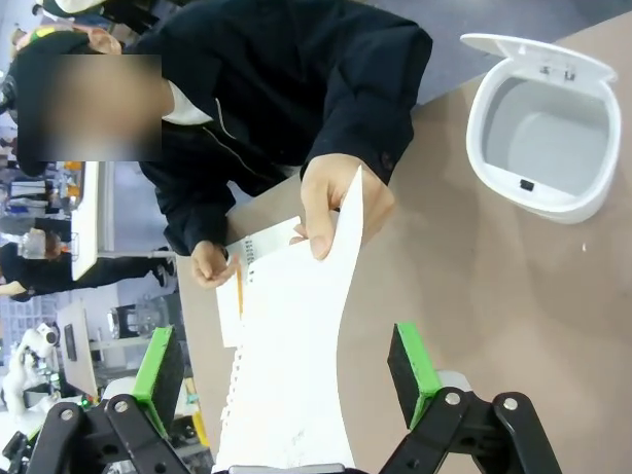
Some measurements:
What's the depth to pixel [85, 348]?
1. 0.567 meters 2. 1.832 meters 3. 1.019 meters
2. 1.832 meters
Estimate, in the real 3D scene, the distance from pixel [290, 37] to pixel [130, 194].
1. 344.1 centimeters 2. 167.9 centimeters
1. 344.1 centimeters
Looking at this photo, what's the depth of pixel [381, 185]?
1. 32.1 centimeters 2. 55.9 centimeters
1. 32.1 centimeters
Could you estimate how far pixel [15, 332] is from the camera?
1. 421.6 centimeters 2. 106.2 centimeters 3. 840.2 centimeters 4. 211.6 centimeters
1. 421.6 centimeters
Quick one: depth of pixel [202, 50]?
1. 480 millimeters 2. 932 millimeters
1. 480 millimeters
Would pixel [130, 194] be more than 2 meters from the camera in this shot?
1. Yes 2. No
1. Yes
